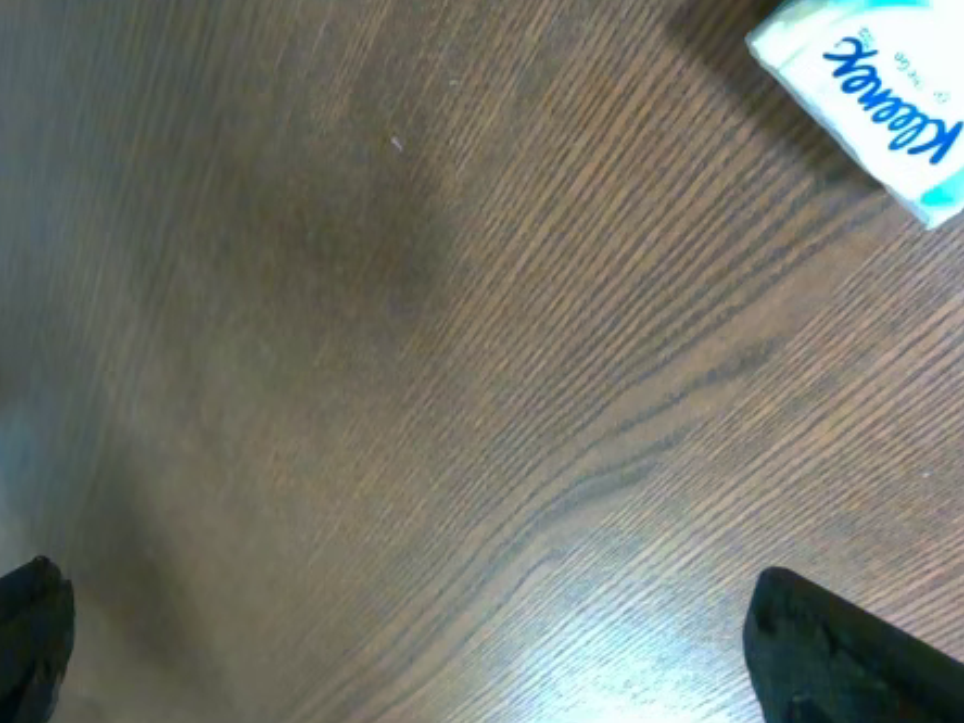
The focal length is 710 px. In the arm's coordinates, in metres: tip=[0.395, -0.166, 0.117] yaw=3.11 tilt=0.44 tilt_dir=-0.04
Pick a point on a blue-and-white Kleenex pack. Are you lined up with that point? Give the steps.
Blue-and-white Kleenex pack: at (936, 51)
Spot straight below the gripper: (596, 304)
Offset right in the image ≈ 0.058 m
Offset up in the image ≈ 0.068 m
Image right, in the arm's axes = (cos(yaw), sin(yaw)) = (cos(3.11), sin(3.11)) = (-1.000, 0.032)
Image up, in the arm's axes = (-sin(yaw), cos(yaw)) = (-0.032, -1.000)
Move = offset right * image right + offset up * image up = 0.058 * (-1.000, 0.032) + 0.068 * (-0.032, -1.000) = (-0.060, -0.066) m
Goal = tip + move = (0.395, -0.166) + (-0.060, -0.066) = (0.335, -0.232) m
Distance to move = sqrt((-0.060)^2 + (-0.066)^2) = 0.089 m
Lined up (within 0.02 m)? 0.089 >= 0.02, so no
